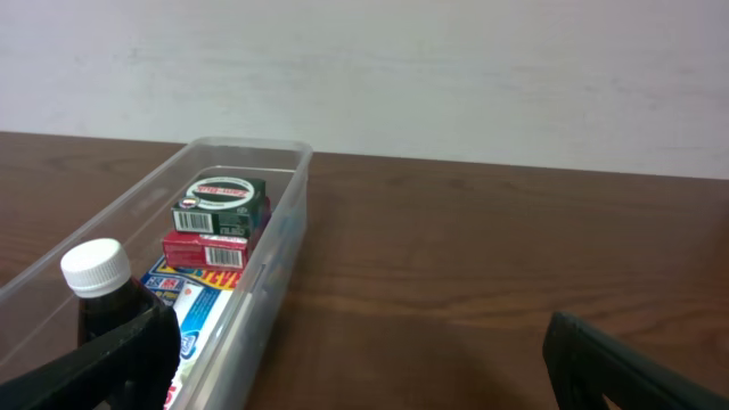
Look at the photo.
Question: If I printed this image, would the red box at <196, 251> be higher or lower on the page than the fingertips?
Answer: higher

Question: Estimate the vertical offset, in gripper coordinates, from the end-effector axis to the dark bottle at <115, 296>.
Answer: 2.4 inches down

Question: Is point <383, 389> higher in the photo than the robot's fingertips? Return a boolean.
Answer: false

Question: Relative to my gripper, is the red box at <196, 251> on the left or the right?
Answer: left

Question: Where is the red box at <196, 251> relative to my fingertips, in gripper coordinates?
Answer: 5.4 inches left; 3.6 inches down; 7.4 inches forward

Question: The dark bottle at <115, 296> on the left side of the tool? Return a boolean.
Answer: true

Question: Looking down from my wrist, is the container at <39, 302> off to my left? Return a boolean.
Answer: true

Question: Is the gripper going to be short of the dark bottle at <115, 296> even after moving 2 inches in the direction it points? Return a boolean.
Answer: true

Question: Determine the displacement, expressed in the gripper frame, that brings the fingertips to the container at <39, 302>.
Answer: 7.7 inches left; 2.9 inches down; 4.0 inches forward

